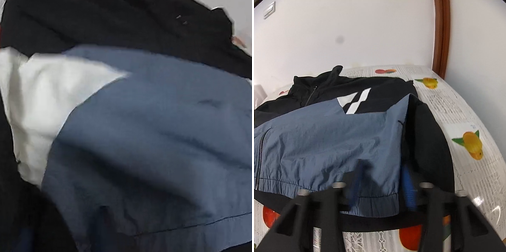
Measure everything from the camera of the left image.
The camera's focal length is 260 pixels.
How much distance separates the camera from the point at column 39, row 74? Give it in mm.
~168 mm
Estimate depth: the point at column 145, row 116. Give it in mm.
~168 mm
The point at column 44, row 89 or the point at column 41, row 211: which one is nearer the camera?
The point at column 41, row 211
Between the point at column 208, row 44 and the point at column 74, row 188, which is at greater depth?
The point at column 208, row 44
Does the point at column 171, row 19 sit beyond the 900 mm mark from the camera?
No
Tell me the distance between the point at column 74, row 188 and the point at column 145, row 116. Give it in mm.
~65 mm
